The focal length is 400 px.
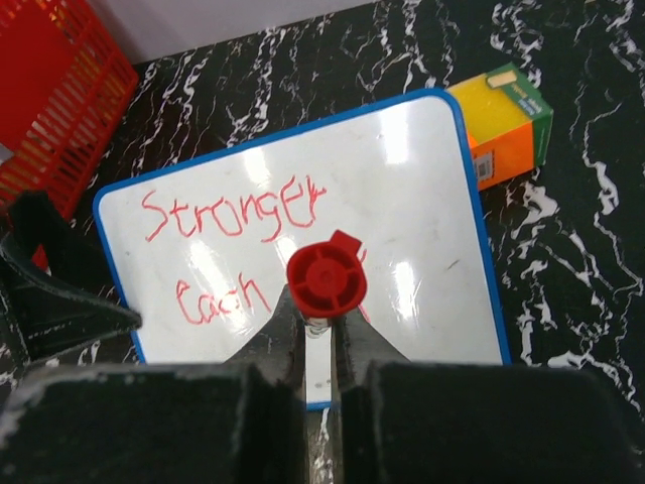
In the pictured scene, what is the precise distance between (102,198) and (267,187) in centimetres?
14.8

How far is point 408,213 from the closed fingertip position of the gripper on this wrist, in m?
0.137

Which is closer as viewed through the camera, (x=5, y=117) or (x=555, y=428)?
(x=555, y=428)

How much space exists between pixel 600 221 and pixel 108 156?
0.645 m

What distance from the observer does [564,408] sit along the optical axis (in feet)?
0.101

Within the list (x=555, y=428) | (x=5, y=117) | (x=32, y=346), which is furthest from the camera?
(x=5, y=117)

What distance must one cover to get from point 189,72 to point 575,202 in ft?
1.921

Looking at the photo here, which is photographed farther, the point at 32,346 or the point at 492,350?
the point at 32,346

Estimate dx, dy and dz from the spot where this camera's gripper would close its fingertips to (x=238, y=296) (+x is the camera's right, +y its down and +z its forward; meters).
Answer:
(-0.067, 0.020, 0.160)

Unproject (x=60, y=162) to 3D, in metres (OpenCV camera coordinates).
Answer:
(-0.368, -0.116, 0.541)

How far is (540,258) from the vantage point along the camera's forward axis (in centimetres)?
32.6

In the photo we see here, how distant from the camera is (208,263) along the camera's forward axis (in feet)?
1.016

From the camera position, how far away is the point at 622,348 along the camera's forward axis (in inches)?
11.01

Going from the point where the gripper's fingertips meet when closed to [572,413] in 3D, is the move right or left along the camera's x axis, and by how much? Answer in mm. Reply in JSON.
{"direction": "right", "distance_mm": 21}

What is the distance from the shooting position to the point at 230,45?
24.89 inches

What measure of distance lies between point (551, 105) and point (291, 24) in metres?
0.403

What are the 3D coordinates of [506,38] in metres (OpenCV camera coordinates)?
(0.205, -0.237, 0.445)

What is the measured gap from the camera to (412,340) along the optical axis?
0.282 metres

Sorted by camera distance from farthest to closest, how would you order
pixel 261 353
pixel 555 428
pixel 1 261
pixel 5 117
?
pixel 5 117, pixel 1 261, pixel 261 353, pixel 555 428

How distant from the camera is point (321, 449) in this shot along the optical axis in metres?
0.318

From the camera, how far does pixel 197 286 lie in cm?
31.7

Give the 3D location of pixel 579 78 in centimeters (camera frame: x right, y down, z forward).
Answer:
(25.3, -16.8, 39.0)

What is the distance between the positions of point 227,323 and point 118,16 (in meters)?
0.588

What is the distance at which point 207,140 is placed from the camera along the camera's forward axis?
0.544 m

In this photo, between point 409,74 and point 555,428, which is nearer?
point 555,428

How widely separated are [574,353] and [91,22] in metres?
0.723

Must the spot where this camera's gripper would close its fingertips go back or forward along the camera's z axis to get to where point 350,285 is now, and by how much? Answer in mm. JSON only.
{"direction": "back", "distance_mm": 65}
